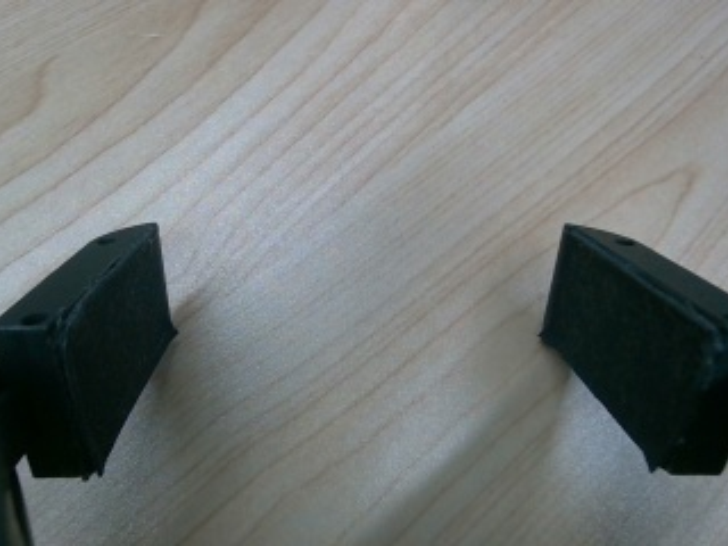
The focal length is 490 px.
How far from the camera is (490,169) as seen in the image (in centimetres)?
12.6

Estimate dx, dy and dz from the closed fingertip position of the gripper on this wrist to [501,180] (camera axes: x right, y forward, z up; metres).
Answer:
(0.032, 0.012, 0.029)

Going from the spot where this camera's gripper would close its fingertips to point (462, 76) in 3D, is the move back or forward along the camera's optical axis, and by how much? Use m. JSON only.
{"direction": "forward", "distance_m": 0.025}

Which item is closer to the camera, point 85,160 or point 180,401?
point 180,401

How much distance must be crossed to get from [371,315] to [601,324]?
1.73 inches

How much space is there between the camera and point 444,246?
4.56 inches

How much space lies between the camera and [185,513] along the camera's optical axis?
88 millimetres

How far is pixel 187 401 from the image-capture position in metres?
0.096

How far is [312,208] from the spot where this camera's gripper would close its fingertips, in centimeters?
2.6

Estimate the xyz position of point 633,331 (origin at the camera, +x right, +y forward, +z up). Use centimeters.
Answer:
(4.1, 7.9, -0.9)

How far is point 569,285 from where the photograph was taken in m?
0.093

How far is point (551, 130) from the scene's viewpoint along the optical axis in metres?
0.133

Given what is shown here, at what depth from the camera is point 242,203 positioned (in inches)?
4.54

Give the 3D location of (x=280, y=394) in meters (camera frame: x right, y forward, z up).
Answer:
(-0.017, 0.099, -0.025)

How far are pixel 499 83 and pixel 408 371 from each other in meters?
0.085

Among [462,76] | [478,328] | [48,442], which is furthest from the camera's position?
[462,76]

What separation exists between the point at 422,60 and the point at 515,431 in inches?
3.93

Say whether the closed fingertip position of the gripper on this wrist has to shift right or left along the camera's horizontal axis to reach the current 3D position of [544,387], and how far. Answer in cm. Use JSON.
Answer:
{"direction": "right", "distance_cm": 3.5}

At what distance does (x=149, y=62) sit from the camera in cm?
13.0

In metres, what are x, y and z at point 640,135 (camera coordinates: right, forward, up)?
(0.072, 0.135, 0.036)

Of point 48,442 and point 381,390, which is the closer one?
point 48,442

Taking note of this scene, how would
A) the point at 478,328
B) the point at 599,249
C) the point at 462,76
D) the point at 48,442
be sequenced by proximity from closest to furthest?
the point at 48,442
the point at 599,249
the point at 478,328
the point at 462,76

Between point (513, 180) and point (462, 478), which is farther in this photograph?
point (513, 180)

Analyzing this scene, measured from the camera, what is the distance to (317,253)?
0.367ft

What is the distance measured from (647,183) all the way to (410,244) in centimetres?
6.4

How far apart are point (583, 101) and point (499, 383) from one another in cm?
8.4
